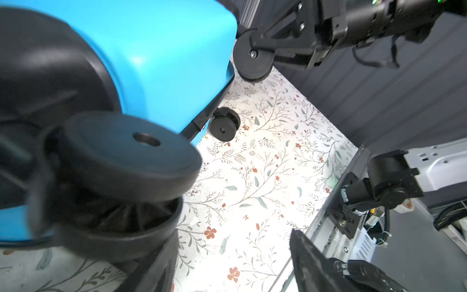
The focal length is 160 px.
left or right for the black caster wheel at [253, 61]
right
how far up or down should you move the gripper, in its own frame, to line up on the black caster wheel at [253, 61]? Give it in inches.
up: 3.3
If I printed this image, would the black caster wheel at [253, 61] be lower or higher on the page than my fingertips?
higher
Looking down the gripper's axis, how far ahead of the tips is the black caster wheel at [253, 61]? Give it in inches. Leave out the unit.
7.4
